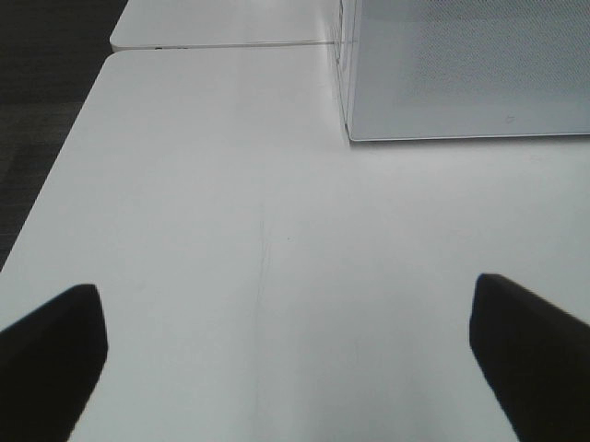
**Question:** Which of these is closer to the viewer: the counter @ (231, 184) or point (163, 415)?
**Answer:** Looks like point (163, 415).

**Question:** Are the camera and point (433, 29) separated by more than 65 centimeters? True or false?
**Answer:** false

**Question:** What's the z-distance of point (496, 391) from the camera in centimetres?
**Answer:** Close to 11.1 centimeters.

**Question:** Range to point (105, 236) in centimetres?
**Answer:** 46.9 centimeters or so.

